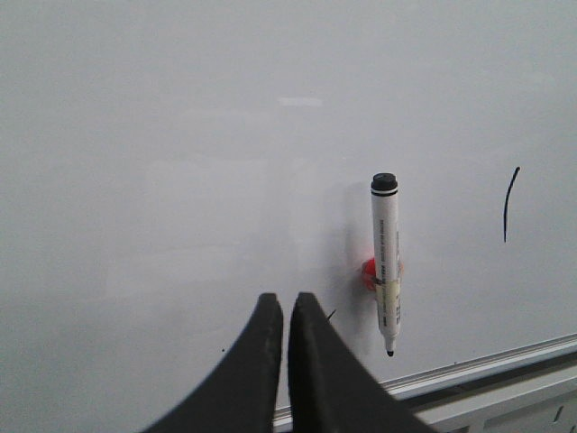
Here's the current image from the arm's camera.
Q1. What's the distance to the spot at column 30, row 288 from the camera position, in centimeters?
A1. 22.0 cm

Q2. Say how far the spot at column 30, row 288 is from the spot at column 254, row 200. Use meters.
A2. 0.119 m

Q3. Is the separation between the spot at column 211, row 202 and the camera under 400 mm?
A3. Yep

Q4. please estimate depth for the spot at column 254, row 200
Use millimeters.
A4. 247 mm

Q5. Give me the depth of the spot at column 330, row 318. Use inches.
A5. 11.9 in

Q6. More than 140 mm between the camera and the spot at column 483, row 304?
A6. Yep

